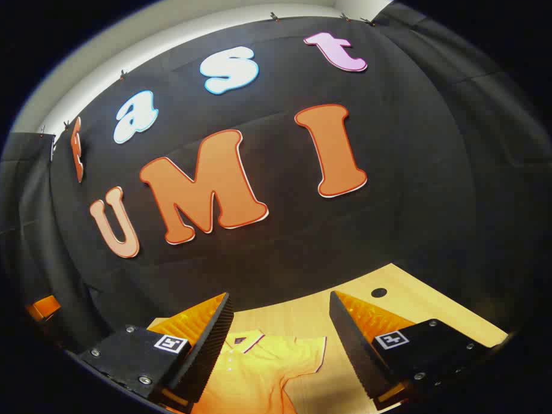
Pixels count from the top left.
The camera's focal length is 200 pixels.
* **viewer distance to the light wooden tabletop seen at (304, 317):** 49.7 centimetres
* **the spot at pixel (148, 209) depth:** 52.8 centimetres
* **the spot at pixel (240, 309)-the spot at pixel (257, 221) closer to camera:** the spot at pixel (257, 221)
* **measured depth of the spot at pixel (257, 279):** 59.9 centimetres
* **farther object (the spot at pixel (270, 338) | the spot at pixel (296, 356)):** the spot at pixel (270, 338)
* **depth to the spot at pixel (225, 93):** 46.0 centimetres
